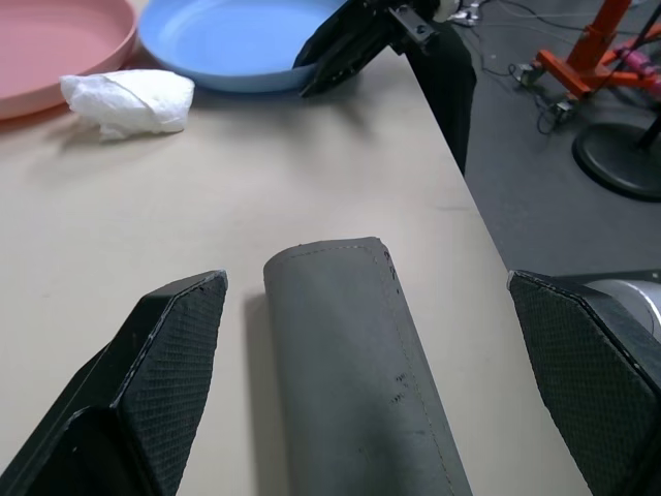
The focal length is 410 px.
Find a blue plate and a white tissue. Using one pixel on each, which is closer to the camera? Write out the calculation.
Blue plate: pixel (232, 45), depth ≈ 34.4 cm
White tissue: pixel (129, 102), depth ≈ 25.2 cm
Depths: 25.2 < 34.4
Answer: white tissue
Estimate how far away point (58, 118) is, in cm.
28.2
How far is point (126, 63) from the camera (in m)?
0.326
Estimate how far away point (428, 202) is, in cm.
24.4
